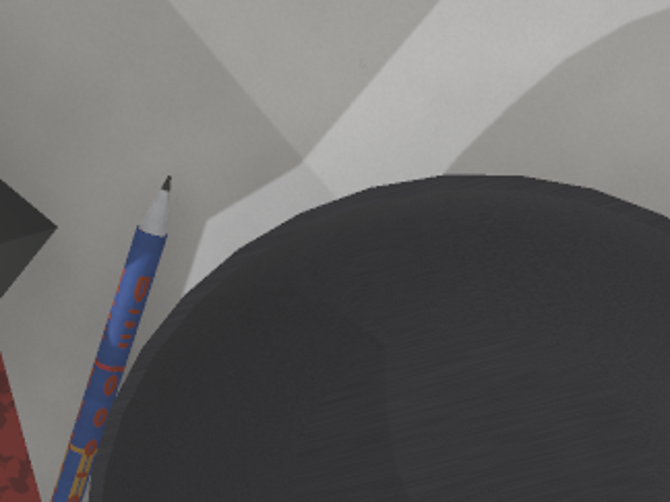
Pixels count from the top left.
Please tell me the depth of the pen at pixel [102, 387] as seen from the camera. 0.224 m.
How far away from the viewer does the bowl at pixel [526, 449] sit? 0.215 m.
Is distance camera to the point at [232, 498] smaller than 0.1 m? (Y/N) N.
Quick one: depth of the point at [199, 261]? 0.223 m.
